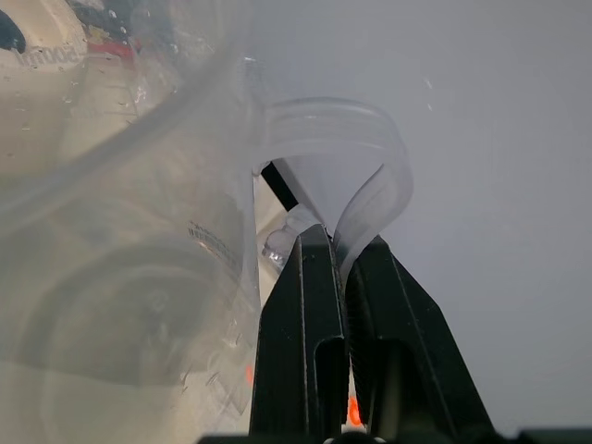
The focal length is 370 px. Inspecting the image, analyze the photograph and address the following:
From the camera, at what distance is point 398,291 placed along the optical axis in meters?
0.068

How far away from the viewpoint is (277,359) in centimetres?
5.9

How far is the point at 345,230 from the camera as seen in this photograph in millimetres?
83

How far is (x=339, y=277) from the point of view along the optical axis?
7.2 centimetres

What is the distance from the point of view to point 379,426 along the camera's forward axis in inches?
2.66

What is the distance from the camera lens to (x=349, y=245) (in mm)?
78

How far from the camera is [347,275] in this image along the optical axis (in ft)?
0.249
